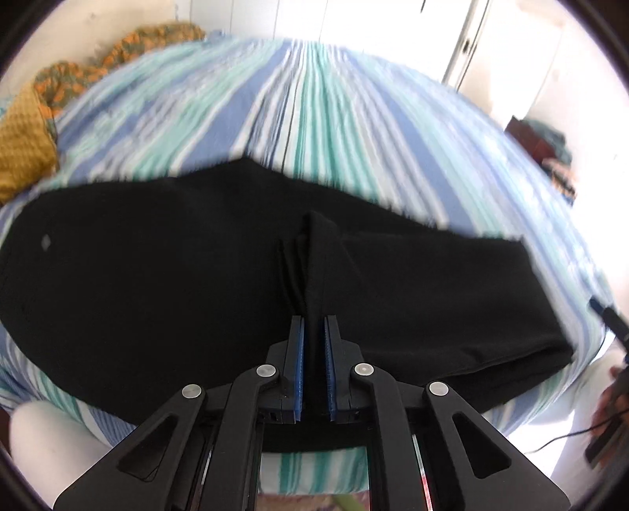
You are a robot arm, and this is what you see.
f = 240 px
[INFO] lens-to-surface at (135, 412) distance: 94 millimeters.
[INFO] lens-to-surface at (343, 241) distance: 191 millimeters.
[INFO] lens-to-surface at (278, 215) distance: 198 millimeters.
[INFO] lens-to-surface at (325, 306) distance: 154 millimeters.
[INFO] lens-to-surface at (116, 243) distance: 154 millimeters.
